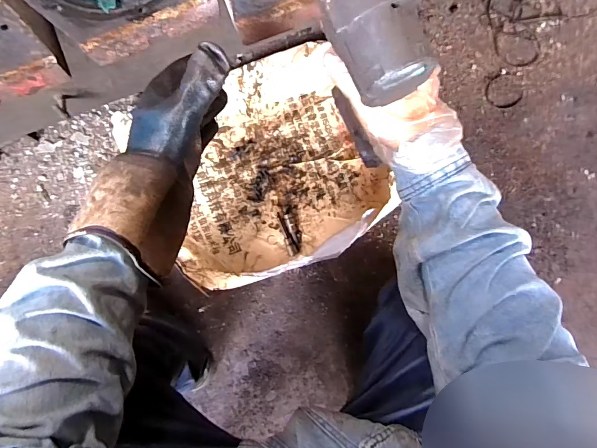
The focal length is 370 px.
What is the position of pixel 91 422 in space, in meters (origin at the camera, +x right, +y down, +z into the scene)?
(-0.160, 0.153, 0.279)

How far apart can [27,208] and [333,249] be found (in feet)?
2.164

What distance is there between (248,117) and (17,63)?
0.493m

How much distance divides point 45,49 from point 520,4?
1.008 metres

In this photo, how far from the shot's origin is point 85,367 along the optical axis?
26.8 centimetres

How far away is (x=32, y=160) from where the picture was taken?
793mm

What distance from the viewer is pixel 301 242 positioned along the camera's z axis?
2.653 feet

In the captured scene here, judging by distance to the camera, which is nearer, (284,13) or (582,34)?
(284,13)

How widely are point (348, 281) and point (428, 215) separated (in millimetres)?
516

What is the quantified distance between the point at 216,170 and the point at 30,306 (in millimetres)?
568

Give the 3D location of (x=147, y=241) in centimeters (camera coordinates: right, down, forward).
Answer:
(-12.4, 1.4, 30.2)

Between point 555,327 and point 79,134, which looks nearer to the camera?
point 555,327

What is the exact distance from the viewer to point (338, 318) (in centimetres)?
80.7

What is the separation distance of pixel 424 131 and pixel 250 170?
0.539 m

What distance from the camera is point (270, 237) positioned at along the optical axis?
80.3 centimetres

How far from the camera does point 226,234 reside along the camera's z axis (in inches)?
31.38

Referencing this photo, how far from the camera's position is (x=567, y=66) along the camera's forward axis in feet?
2.976

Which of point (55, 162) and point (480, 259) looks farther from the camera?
point (55, 162)

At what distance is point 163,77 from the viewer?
1.213ft

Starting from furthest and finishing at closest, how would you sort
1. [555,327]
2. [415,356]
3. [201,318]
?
1. [201,318]
2. [415,356]
3. [555,327]

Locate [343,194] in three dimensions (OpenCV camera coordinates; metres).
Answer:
(0.096, -0.065, 0.818)

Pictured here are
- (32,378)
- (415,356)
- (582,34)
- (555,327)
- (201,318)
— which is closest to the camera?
(32,378)

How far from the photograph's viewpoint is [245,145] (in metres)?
0.820
